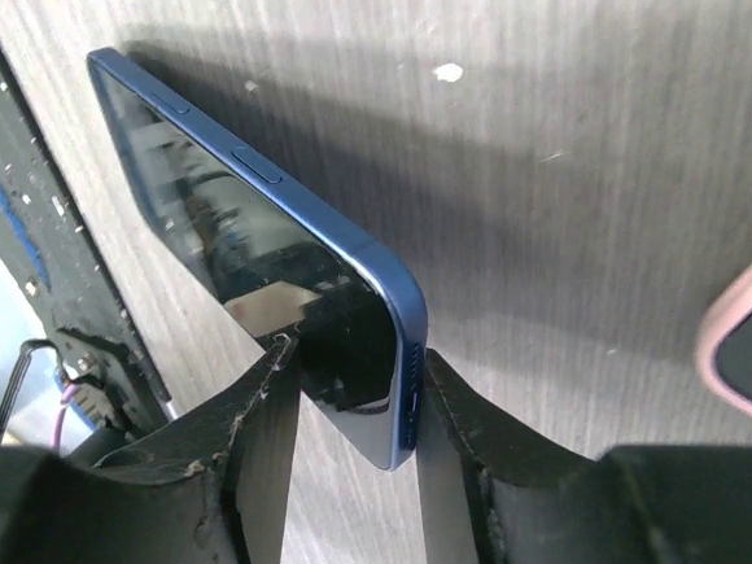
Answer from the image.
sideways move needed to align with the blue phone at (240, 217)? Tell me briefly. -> 0.030 metres to the left, roughly.
